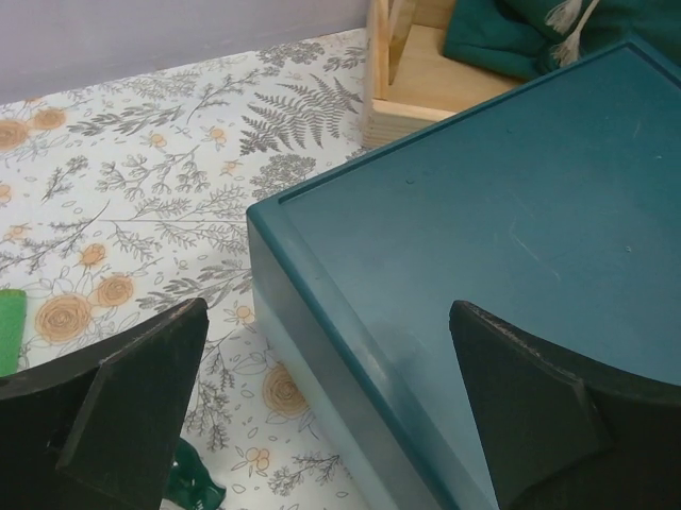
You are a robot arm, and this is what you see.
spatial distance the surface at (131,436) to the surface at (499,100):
0.26 meters
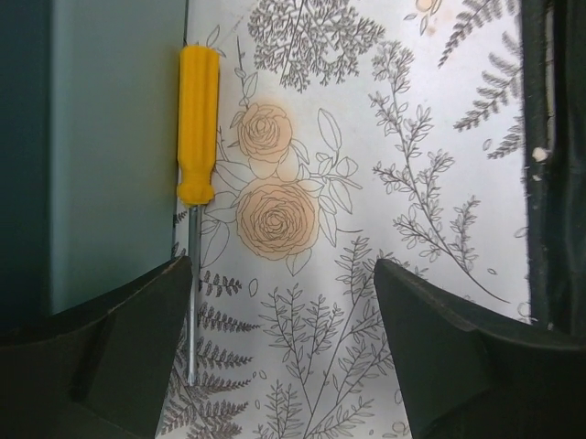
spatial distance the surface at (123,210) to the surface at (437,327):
0.11 meters
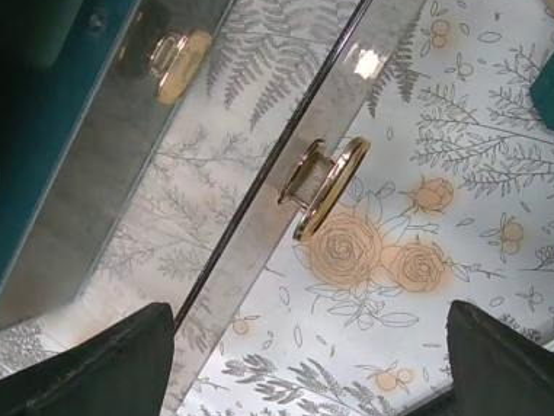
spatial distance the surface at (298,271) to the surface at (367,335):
0.05 meters
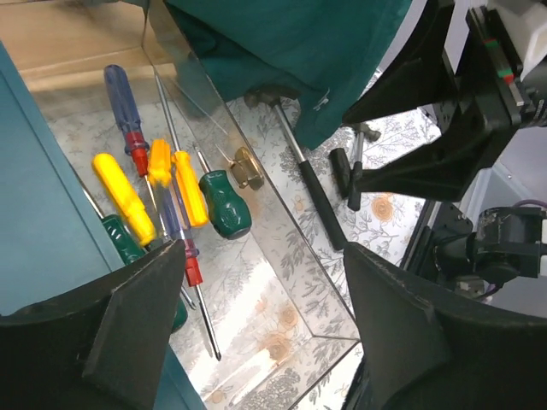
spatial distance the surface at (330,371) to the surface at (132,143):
0.33 meters
